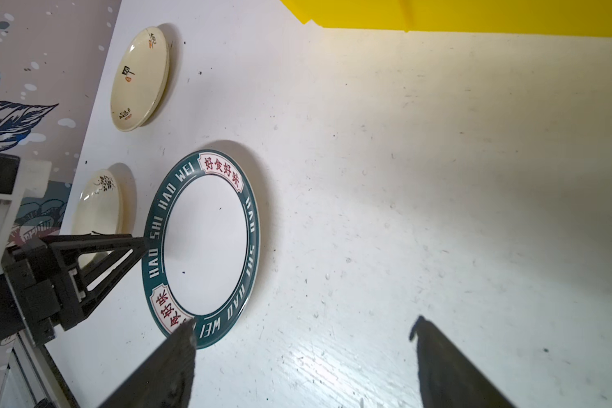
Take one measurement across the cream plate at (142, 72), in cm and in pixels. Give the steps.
Real size ≈ 15.1 cm
Opposite edges: (123, 131), (157, 28)
Size in pixels = √((157 − 123)² + (131 − 28)²) = 108 px
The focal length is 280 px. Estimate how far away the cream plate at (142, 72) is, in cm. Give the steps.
Distance from the camera = focal length × real size / size in pixels = 280 × 15.1 / 108 = 39.1 cm
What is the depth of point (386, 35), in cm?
22.2
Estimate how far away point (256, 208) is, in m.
0.243
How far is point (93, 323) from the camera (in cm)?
39.5
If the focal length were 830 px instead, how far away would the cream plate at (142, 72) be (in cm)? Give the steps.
Distance from the camera = focal length × real size / size in pixels = 830 × 15.1 / 108 = 116.0 cm
